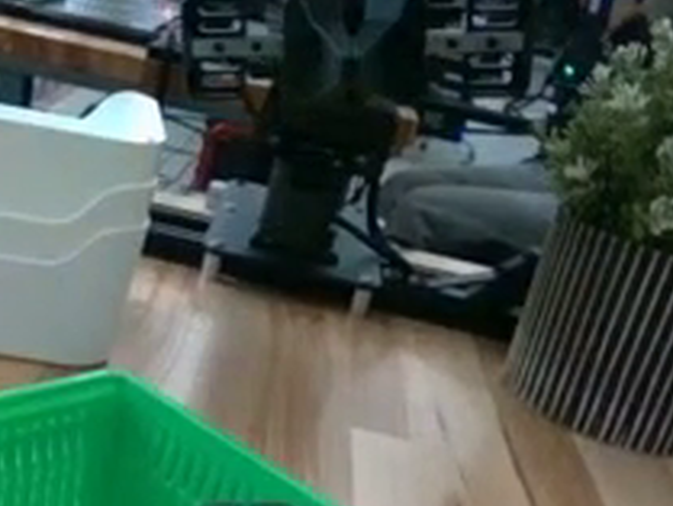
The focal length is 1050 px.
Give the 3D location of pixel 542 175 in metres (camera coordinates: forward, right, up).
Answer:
(0.705, 0.127, 0.047)

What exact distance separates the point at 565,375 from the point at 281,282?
209mm

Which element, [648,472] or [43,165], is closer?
[43,165]

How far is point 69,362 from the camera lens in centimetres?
54.4

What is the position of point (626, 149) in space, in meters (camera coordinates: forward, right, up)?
(0.612, 0.154, 0.054)

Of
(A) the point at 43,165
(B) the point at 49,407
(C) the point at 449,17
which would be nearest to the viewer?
(B) the point at 49,407

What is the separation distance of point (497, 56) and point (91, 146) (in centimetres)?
22.9

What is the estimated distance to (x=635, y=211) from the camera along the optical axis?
603 millimetres

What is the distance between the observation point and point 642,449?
643 mm

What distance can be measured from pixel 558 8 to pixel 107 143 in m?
0.27

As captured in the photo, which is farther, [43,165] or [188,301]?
[188,301]

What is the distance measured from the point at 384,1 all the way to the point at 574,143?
0.14 m

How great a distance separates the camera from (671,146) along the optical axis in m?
0.60

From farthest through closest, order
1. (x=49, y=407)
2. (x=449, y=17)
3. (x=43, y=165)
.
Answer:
1. (x=449, y=17)
2. (x=43, y=165)
3. (x=49, y=407)

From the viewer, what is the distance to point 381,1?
615mm

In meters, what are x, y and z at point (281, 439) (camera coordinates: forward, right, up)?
(0.538, -0.029, -0.097)

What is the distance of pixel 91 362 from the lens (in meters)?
0.55

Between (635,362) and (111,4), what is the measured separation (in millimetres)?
1513

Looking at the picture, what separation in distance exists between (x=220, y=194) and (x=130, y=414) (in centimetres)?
50.9

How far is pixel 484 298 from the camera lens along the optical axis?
772mm

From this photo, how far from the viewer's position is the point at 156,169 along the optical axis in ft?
1.72

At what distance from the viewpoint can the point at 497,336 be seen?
777 millimetres

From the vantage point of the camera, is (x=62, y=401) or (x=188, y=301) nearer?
(x=62, y=401)
